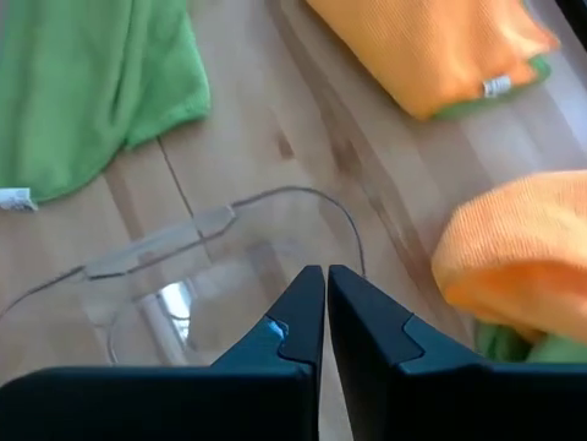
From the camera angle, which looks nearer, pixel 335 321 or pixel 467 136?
pixel 335 321

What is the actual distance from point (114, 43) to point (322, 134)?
6.23 inches

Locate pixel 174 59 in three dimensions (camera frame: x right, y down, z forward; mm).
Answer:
(-86, -117, 288)

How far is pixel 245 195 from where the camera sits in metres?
0.289

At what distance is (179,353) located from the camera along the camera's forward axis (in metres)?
0.266

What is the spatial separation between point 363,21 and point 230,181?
0.144m

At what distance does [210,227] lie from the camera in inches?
11.13

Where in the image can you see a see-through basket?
(152, 251)

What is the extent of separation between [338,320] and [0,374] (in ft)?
0.875

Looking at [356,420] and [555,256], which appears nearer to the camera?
[356,420]

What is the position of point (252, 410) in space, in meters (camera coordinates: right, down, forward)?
(-0.004, 0.016, 0.034)

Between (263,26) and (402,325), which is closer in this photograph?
(402,325)

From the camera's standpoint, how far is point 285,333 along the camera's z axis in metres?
0.067

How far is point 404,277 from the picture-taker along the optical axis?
0.951ft

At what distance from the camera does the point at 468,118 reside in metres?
0.317

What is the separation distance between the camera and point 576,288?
22.0 centimetres

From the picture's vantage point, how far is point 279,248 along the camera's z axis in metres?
0.285

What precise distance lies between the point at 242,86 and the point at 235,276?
0.143 meters
